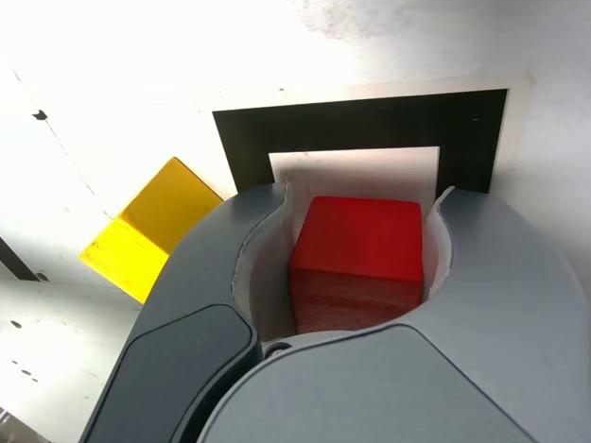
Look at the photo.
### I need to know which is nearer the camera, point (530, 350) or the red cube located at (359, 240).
Point (530, 350).

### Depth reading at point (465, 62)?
Around 107 mm.

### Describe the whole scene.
A grey gripper reaches over a scuffed white surface, with a red cube between its jaws. A yellow block lies to the left, and a black outline marked on the surface is partly hidden behind the gripper. There are dark specks and marks on the surface at the left.

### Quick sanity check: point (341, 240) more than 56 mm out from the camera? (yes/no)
Yes.

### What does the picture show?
A grey gripper is positioned around a red cube on a white surface, with a yellow block nearby.

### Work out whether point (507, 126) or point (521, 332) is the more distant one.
Point (507, 126).

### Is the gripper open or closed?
Open, around a cube

